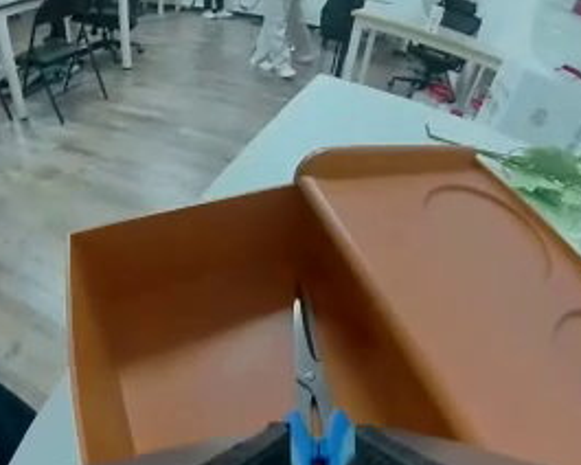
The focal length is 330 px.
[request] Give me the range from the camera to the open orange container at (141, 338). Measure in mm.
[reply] Close to 167 mm.
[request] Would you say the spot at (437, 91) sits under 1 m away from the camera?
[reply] nope
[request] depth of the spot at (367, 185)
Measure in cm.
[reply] It's 18.3 cm away.
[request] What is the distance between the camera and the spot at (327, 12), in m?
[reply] Estimated at 2.366 m.
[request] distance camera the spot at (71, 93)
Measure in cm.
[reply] Estimated at 223.9 cm.
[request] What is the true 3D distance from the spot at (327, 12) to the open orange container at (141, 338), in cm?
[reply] Best guess: 285.5 cm.
